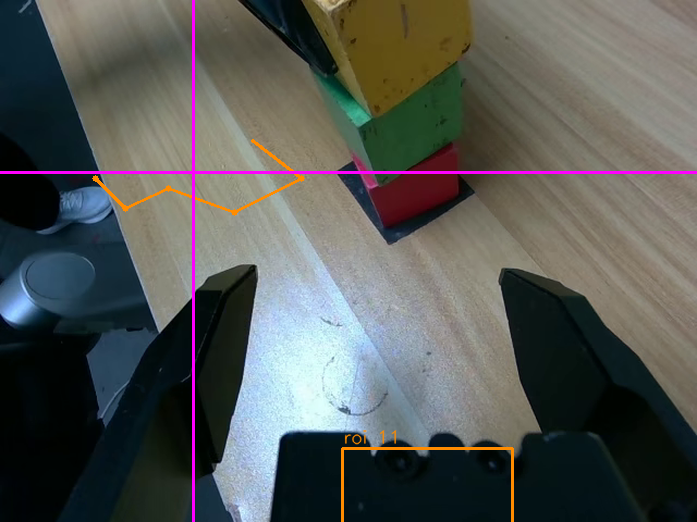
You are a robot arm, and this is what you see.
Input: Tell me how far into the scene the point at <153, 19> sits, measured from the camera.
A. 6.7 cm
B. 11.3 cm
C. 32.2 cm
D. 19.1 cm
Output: C. 32.2 cm
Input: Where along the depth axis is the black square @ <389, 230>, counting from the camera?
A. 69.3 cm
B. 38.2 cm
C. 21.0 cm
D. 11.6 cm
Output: C. 21.0 cm
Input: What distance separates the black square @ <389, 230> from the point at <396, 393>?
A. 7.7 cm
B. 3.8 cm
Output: A. 7.7 cm
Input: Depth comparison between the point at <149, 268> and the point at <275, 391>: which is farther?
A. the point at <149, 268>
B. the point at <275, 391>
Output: A. the point at <149, 268>
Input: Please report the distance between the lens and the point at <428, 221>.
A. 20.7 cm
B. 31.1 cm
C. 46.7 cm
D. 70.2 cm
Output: A. 20.7 cm
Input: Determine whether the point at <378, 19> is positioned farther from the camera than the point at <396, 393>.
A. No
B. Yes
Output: A. No
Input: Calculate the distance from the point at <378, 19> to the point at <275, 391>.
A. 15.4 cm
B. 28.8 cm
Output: A. 15.4 cm
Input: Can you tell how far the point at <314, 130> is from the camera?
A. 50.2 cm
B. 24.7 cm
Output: B. 24.7 cm
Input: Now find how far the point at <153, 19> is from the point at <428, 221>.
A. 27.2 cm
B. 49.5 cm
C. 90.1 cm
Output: A. 27.2 cm
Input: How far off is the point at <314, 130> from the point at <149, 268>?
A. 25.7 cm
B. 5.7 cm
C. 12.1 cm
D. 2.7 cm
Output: C. 12.1 cm
